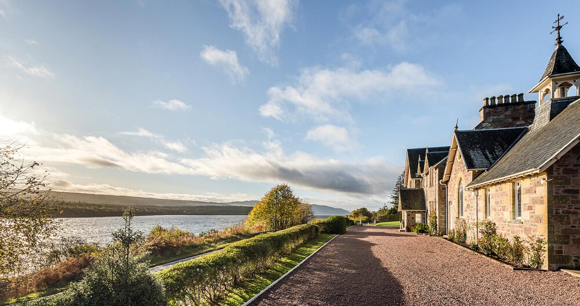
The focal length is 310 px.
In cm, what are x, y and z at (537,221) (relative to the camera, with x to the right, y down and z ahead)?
(879, 244, 1106)

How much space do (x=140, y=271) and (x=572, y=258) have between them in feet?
42.4

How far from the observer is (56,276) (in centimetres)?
1210

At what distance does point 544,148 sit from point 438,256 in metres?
6.30

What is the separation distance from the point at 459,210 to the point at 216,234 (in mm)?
17876

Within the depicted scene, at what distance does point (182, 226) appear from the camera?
48812 mm

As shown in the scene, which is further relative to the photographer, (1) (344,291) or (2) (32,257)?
(2) (32,257)

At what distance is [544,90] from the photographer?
61.0ft

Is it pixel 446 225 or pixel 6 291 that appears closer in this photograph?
pixel 6 291

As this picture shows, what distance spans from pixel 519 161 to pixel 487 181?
5.86ft

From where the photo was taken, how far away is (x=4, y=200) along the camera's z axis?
314 inches

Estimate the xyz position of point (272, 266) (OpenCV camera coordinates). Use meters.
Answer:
(-0.69, 4.43, 12.16)

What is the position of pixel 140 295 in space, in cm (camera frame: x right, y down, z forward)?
(-253, 241, 525)

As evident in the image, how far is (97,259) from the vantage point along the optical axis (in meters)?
5.34

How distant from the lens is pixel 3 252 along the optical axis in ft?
25.3

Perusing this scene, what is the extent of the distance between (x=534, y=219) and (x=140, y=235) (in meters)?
12.9

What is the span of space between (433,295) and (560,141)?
7.94 meters

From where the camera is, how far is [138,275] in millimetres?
5363

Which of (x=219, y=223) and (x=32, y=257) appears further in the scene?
(x=219, y=223)

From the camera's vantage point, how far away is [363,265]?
1223cm

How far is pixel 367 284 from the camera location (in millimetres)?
9305

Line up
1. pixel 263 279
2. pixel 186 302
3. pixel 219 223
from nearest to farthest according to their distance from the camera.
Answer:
pixel 186 302
pixel 263 279
pixel 219 223

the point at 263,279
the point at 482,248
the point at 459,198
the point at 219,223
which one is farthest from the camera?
the point at 219,223
